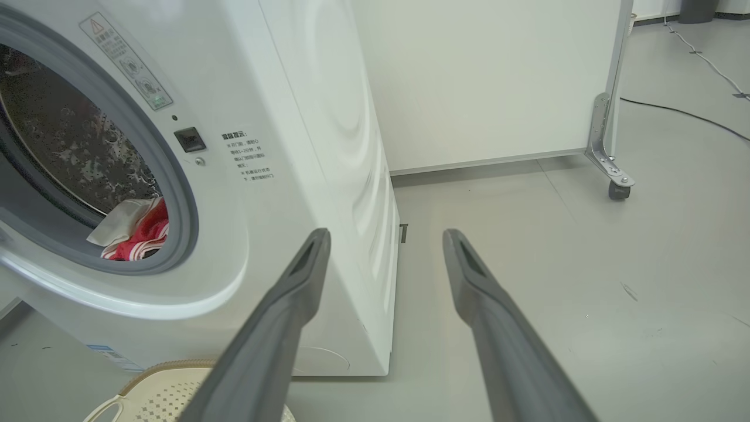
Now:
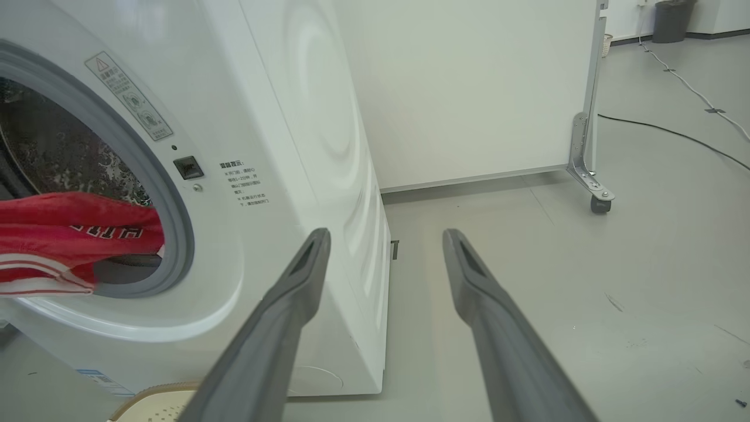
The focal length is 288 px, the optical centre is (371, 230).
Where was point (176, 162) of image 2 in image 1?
[176, 133]
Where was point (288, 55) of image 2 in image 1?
[295, 19]
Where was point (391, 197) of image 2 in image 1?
[401, 180]
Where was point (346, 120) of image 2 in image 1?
[356, 95]
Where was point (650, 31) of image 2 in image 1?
[676, 11]
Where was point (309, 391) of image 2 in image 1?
[315, 371]
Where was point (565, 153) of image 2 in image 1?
[584, 137]
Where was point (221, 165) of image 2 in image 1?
[223, 136]
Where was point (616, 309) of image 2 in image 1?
[630, 299]
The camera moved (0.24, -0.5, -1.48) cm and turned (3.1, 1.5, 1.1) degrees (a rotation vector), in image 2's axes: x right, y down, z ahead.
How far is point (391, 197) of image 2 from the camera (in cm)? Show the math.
Match in image 1: (401, 180)
Lens distortion: small
Corrected for the turn = (401, 180) rotated by (-3.1, -1.5, -1.1) degrees = (392, 196)
Parallax in x = 392 - 391 = 1 px, too small to triangulate
Depth ≈ 112.2 cm
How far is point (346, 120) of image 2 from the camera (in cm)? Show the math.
Match in image 1: (356, 95)
Lens distortion: small
Corrected for the turn = (356, 95) rotated by (-3.1, -1.5, -1.1) degrees = (346, 114)
Parallax in y = 114 - 120 = -6 px, too small to triangulate
Depth ≈ 53.9 cm
